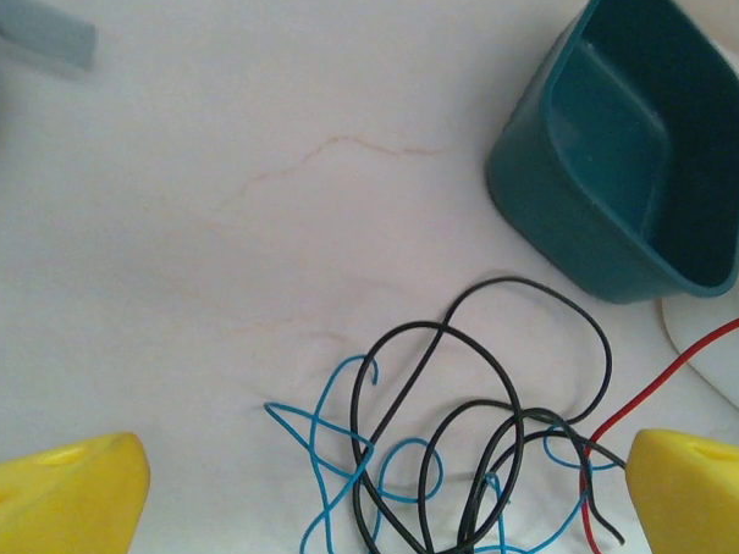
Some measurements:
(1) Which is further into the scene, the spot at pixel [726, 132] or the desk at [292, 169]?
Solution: the spot at pixel [726, 132]
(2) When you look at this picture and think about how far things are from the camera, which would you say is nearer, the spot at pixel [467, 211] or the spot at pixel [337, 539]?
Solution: the spot at pixel [337, 539]
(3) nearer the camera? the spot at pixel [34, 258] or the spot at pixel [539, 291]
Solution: the spot at pixel [34, 258]
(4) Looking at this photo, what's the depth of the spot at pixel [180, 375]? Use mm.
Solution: 192 millimeters
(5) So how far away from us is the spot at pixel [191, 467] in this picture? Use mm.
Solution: 183 millimeters
